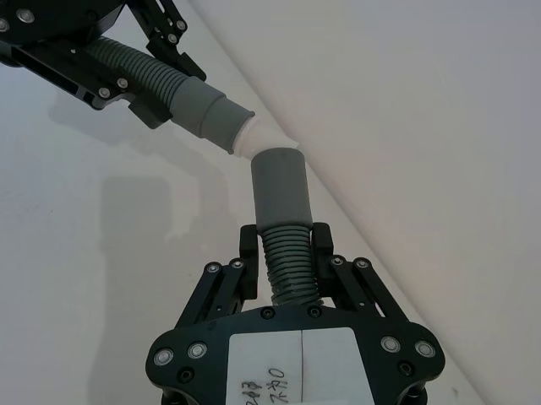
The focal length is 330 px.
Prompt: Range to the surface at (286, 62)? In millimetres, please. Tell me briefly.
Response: The surface at (286, 62) sits about 416 mm away.

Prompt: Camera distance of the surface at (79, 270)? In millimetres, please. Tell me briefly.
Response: Roughly 213 mm.

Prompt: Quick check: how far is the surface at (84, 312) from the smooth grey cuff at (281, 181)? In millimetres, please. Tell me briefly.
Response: roughly 150 mm

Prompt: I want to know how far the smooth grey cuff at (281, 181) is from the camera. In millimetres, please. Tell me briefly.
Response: Its depth is about 161 mm.

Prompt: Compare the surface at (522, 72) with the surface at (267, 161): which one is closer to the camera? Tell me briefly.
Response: The closer one is the surface at (267, 161).

